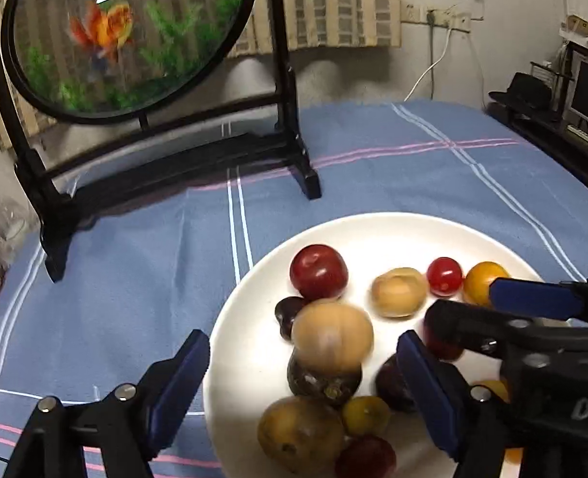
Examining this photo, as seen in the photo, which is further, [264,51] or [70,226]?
[264,51]

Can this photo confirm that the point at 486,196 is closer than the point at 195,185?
Yes

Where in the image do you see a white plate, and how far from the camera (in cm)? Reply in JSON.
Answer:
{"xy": [374, 237], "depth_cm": 23.9}

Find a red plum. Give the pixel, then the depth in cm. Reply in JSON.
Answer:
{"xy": [318, 271], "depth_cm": 19.6}

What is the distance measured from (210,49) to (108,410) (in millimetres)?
325

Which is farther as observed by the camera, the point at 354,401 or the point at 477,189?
the point at 477,189

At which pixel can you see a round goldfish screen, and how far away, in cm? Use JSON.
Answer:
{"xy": [128, 29], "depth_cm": 21.8}

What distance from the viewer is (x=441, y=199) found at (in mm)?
297

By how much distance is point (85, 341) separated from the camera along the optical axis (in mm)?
204

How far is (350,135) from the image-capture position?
1.386 feet

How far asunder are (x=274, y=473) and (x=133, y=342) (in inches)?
5.87

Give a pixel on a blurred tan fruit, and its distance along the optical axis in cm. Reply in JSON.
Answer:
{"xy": [331, 337], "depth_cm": 14.1}

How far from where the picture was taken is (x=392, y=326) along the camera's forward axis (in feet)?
0.644

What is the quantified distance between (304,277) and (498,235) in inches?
8.07

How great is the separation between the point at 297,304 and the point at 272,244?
103 mm

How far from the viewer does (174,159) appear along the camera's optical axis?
331 mm

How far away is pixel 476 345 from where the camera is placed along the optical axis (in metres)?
0.089

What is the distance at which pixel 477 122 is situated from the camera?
440 millimetres

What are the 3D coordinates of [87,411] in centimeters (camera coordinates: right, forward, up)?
(-6.4, 6.3, -5.1)

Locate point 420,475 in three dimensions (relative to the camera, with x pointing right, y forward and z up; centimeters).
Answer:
(7.2, 11.9, -13.5)

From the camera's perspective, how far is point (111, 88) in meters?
0.252

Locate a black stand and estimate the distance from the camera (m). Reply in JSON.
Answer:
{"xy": [306, 179], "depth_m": 0.331}
